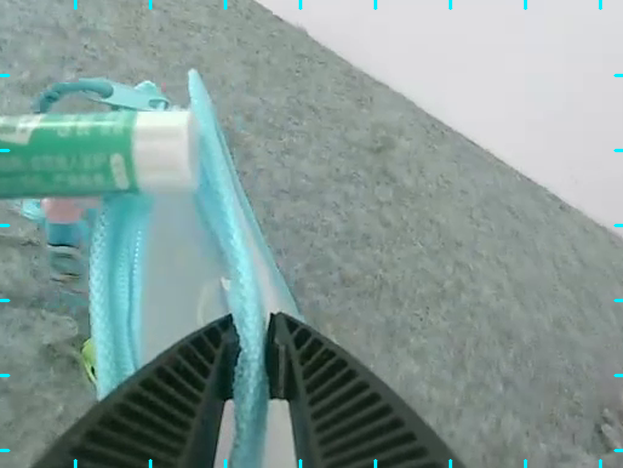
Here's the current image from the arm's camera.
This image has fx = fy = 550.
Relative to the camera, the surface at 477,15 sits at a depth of 46.9 centimetres.
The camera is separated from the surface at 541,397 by 38.9 centimetres.
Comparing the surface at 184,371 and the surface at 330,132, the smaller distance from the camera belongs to the surface at 184,371.
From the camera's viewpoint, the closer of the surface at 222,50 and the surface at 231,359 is the surface at 231,359.
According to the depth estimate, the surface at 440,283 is 40.2 centimetres from the camera.
